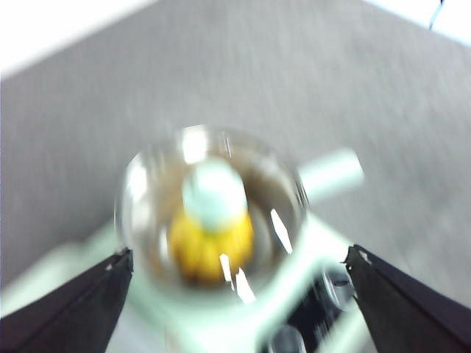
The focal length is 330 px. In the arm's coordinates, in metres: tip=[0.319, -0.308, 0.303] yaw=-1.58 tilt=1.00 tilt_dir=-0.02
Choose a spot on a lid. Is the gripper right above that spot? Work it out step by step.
Lid: pixel (214, 193)
Going straight down, the gripper lands: below the image
Gap right in the image: about -0.019 m
Gap up in the image: about 0.084 m
Image right, in the arm's axes = (cos(yaw), sin(yaw)) = (cos(-1.58), sin(-1.58)) = (-0.009, -1.000)
Image up, in the arm's axes = (-sin(yaw), cos(yaw)) = (1.000, -0.009)
Move = gap right * image right + gap up * image up = -0.019 * (-0.009, -1.000) + 0.084 * (1.000, -0.009) = (0.084, 0.018) m
New position = tip + move = (0.319, -0.308) + (0.084, 0.018) = (0.403, -0.290) m
Length of the move = sqrt(0.084^2 + 0.018^2) = 0.086 m
Lined up (within 0.02 m)? 0.086 >= 0.02, so no
